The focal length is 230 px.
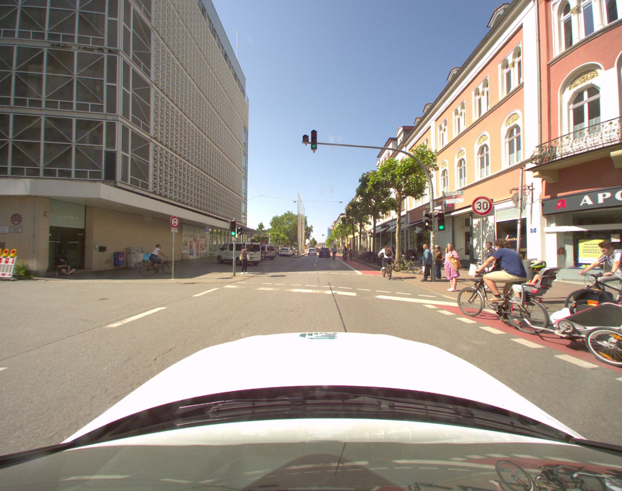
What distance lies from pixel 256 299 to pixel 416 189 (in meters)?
11.4

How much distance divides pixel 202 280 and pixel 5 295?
6.05 meters

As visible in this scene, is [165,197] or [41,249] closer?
[41,249]

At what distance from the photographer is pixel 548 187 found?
34.5 feet

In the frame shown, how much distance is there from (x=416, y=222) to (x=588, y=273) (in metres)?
19.5

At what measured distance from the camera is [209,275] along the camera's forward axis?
13350 mm

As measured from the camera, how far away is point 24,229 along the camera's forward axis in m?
11.4

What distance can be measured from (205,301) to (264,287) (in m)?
2.46

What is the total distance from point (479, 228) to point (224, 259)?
19.9 m

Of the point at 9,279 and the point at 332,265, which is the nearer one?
the point at 9,279

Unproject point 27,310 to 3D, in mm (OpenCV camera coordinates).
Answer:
(-7278, 1652, 5881)

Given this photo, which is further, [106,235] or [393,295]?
[106,235]

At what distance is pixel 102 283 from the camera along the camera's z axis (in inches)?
420

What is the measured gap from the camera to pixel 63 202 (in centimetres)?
1281

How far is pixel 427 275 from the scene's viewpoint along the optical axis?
478 inches

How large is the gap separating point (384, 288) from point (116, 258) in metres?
17.2

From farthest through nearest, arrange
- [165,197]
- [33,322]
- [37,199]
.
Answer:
[165,197], [37,199], [33,322]

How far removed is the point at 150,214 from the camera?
18.9 meters

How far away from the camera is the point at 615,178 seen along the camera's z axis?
8571 mm

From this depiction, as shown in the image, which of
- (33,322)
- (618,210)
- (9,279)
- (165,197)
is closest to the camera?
(33,322)

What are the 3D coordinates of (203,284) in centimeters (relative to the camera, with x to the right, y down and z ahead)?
(-497, 176, 1038)

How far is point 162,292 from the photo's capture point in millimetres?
8416

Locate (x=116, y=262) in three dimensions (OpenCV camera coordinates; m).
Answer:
(-13.18, 1.18, 15.46)
